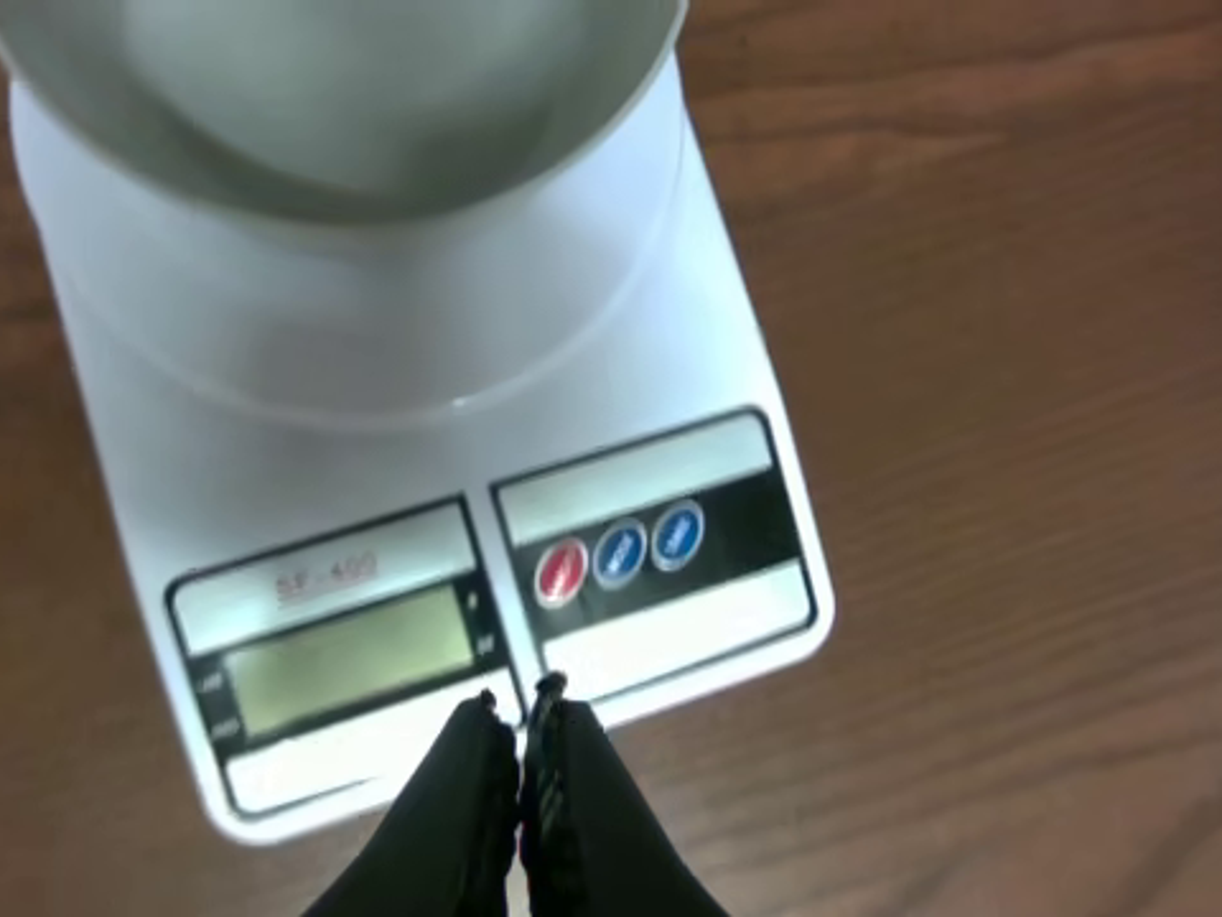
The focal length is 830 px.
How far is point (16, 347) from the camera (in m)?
0.20
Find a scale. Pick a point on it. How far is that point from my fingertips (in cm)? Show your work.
Where the fingertips would meet: pixel (521, 751), depth ≈ 9.5 cm
Scale: pixel (423, 434), depth ≈ 18.5 cm
Forward = object depth - fingertip depth = 18.5 - 9.5 = 9.0 cm
Right of the fingertips ≈ -2.3 cm
Down from the fingertips ≈ -3.9 cm
Total distance = √(forward² + right² + down²) = √(9.0² + (-2.3)² + (-3.9)²) = 10.1 cm
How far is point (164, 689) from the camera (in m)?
0.19
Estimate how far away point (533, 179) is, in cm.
12.8
